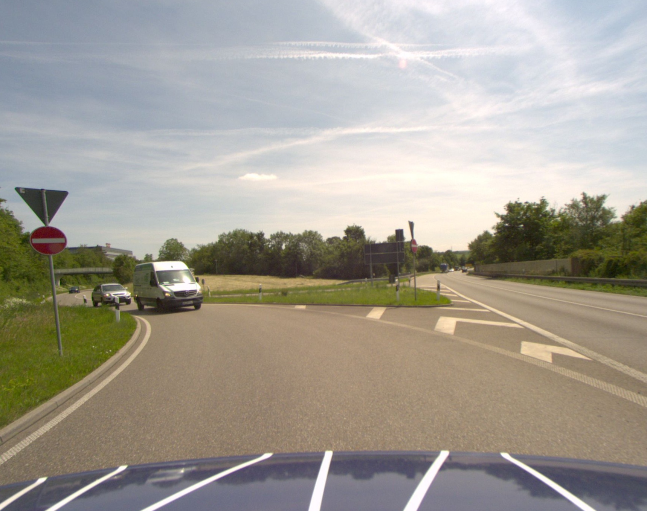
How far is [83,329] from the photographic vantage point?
11.6 metres

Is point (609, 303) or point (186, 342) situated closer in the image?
point (186, 342)

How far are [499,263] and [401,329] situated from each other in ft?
159

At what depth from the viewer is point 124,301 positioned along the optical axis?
25.1m

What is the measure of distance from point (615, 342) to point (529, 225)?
4390 centimetres

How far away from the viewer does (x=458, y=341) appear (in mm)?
7624

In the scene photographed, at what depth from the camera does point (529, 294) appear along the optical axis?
65.1ft

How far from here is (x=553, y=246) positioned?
41851mm

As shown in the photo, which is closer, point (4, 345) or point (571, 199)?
point (4, 345)

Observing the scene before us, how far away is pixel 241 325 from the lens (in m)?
11.7

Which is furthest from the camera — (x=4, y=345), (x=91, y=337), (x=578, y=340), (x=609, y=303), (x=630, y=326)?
(x=609, y=303)

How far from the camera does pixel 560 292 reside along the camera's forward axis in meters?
20.6

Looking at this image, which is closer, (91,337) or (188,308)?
(91,337)

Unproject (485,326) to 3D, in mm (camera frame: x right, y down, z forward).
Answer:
(4516, 1992, 9363)

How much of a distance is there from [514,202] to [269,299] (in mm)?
44241

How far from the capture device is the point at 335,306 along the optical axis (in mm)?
15448

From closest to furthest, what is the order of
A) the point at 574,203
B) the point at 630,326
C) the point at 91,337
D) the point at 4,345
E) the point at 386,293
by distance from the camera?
the point at 4,345 → the point at 630,326 → the point at 91,337 → the point at 386,293 → the point at 574,203

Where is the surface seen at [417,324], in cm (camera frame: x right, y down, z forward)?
(290, 212, 1035)

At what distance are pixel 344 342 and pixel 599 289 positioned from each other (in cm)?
1966

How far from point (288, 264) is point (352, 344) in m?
63.8

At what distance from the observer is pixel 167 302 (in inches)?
627

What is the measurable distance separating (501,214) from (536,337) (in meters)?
48.3

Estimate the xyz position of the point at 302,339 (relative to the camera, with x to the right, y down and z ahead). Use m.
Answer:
(-0.52, 2.17, 8.65)
